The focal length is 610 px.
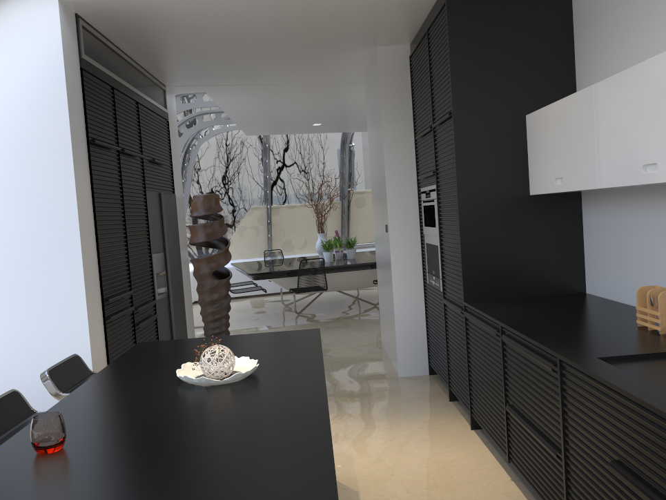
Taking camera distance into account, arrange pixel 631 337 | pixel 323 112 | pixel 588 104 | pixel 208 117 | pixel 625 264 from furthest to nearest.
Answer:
pixel 208 117, pixel 323 112, pixel 625 264, pixel 588 104, pixel 631 337

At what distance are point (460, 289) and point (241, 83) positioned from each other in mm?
3502

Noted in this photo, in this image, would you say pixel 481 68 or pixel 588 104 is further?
pixel 481 68

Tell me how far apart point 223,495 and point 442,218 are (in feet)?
11.0

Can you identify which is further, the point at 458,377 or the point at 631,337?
the point at 458,377

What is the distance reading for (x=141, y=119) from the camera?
527cm

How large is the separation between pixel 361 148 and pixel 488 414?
9.03 metres

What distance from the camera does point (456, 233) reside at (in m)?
4.11

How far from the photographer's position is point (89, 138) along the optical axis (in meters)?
4.06

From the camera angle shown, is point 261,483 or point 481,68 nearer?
point 261,483

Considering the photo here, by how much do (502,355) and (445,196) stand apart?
1.43m

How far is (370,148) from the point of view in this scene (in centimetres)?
654

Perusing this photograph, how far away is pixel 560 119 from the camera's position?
3418 mm

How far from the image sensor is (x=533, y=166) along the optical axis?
12.7ft

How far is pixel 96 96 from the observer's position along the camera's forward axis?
4.25 metres

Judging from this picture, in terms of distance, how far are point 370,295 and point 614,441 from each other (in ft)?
28.7

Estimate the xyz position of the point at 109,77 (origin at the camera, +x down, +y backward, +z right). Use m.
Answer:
(-1.28, -4.51, -1.65)

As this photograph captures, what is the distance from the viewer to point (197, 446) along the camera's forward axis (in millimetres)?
1743

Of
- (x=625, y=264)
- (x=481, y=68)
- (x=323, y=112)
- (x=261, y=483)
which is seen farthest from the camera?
(x=323, y=112)

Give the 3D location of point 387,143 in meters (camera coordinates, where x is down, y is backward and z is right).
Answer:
(-0.92, -5.33, 0.48)

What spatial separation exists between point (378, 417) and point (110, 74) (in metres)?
3.19

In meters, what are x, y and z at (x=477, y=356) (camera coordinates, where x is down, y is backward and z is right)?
(0.66, -3.79, 0.90)

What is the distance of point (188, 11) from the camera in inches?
161
